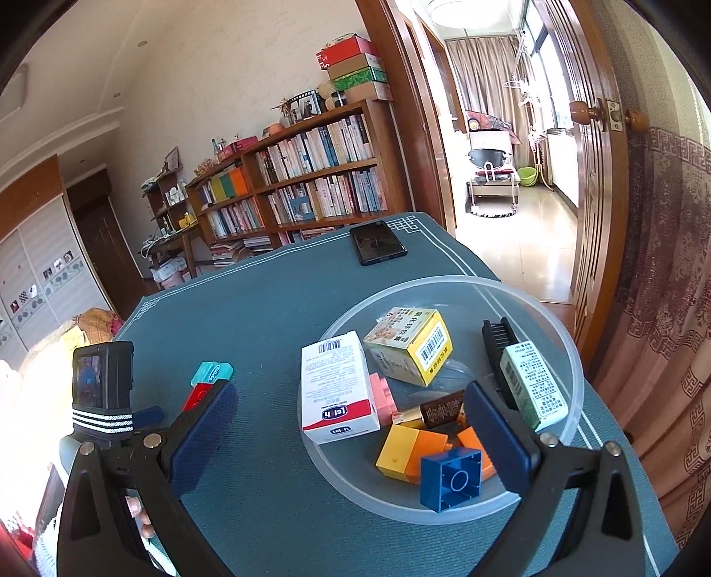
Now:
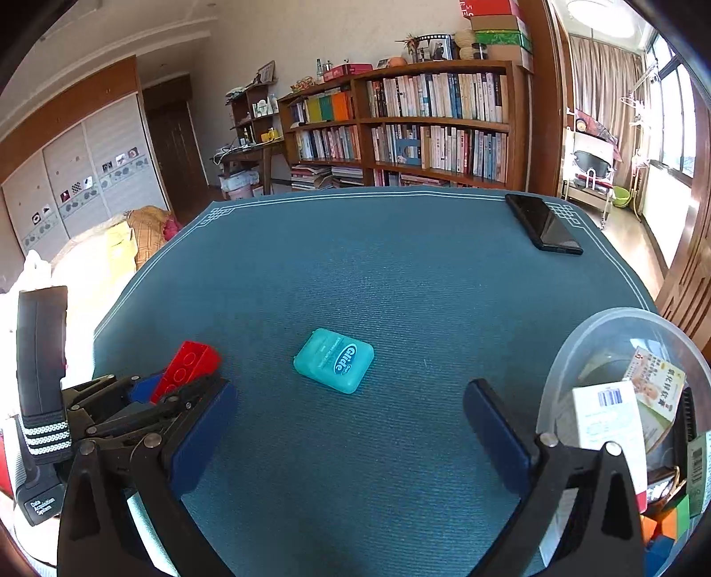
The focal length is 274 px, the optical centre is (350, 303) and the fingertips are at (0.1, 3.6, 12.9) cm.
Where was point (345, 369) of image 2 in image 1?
[214, 379]
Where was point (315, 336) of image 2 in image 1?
[201, 366]
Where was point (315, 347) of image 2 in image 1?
[200, 372]
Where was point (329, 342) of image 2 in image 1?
[207, 367]
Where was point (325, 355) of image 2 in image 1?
[204, 374]
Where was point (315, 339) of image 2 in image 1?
[201, 368]
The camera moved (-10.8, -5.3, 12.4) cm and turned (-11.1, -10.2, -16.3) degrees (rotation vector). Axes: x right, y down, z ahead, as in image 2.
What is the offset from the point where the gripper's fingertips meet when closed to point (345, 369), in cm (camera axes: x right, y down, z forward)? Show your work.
In image 1: (214, 379)
Lens distortion: too large to triangulate
Depth by eye ≈ 17.8 cm
Right of the camera = (x − centre x) × depth / focal length = (345 − 350) × 17.8 / 274 = -0.3 cm
Down from the camera = (y − centre y) × depth / focal length = (369 − 303) × 17.8 / 274 = 4.3 cm
Offset = (right, down, depth) − fingertips = (-0.3, 4.3, 17.8) − (0.1, 3.6, 12.9) = (-0.4, 0.7, 4.9) cm
If I closed now, would that point be between the fingertips? no
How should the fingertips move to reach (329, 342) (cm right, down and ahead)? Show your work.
In image 1: (207, 367)
Lens distortion: too large to triangulate
Depth by eye ≈ 19.5 cm
Right of the camera = (x − centre x) × depth / focal length = (329 − 350) × 19.5 / 274 = -1.5 cm
Down from the camera = (y − centre y) × depth / focal length = (342 − 303) × 19.5 / 274 = 2.8 cm
Offset = (right, down, depth) − fingertips = (-1.5, 2.8, 19.5) − (0.1, 3.6, 12.9) = (-1.6, -0.8, 6.6) cm
If I closed now, would that point be between the fingertips? no
